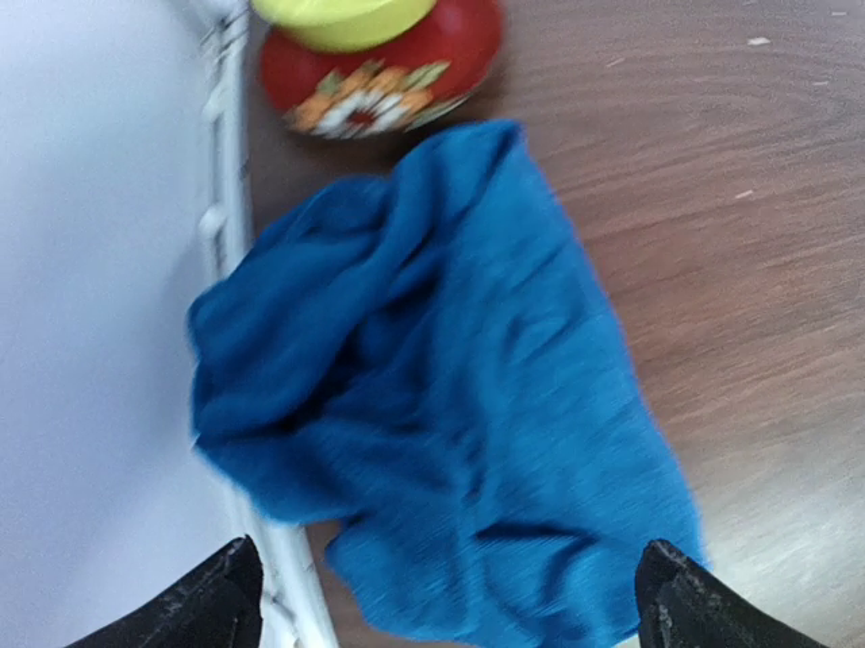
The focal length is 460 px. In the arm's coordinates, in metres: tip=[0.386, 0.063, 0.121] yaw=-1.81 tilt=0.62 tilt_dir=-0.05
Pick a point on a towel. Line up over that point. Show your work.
Towel: pixel (415, 378)
Going straight down, the gripper lands at: (472, 514)
Offset right in the picture: about -0.023 m
Offset up in the picture: about 0.051 m
Picture right, in the arm's axes = (cos(yaw), sin(yaw)) = (cos(-1.81), sin(-1.81)) = (-0.237, -0.972)
Picture up, in the arm's axes = (-sin(yaw), cos(yaw)) = (0.972, -0.237)
Move = offset right * picture right + offset up * picture up = -0.023 * (-0.237, -0.972) + 0.051 * (0.972, -0.237) = (0.055, 0.010) m
Goal = tip + move = (0.386, 0.063) + (0.055, 0.010) = (0.441, 0.073) m
Distance to move = sqrt(0.055^2 + 0.010^2) = 0.056 m
Lined up before the move (within 0.02 m)? 0.056 >= 0.02, so no
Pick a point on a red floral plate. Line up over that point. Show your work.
Red floral plate: pixel (400, 84)
Going straight down, the gripper lands at: (472, 514)
Offset right in the picture: about -0.041 m
Offset up in the picture: about 0.219 m
Picture right, in the arm's axes = (cos(yaw), sin(yaw)) = (cos(-1.81), sin(-1.81)) = (-0.237, -0.972)
Picture up, in the arm's axes = (-sin(yaw), cos(yaw)) = (0.972, -0.237)
Move = offset right * picture right + offset up * picture up = -0.041 * (-0.237, -0.972) + 0.219 * (0.972, -0.237) = (0.223, -0.012) m
Goal = tip + move = (0.386, 0.063) + (0.223, -0.012) = (0.609, 0.051) m
Distance to move = sqrt(0.223^2 + (-0.012)^2) = 0.223 m
Lined up before the move (within 0.02 m)? 0.223 >= 0.02, so no
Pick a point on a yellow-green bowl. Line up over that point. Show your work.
Yellow-green bowl: pixel (329, 26)
Going straight down, the gripper lands at: (472, 514)
Offset right in the picture: about -0.071 m
Offset up in the picture: about 0.233 m
Picture right, in the arm's axes = (cos(yaw), sin(yaw)) = (cos(-1.81), sin(-1.81)) = (-0.237, -0.972)
Picture up, in the arm's axes = (-sin(yaw), cos(yaw)) = (0.972, -0.237)
Move = offset right * picture right + offset up * picture up = -0.071 * (-0.237, -0.972) + 0.233 * (0.972, -0.237) = (0.243, 0.014) m
Goal = tip + move = (0.386, 0.063) + (0.243, 0.014) = (0.629, 0.077) m
Distance to move = sqrt(0.243^2 + 0.014^2) = 0.243 m
Lined up before the move (within 0.02 m)? 0.243 >= 0.02, so no
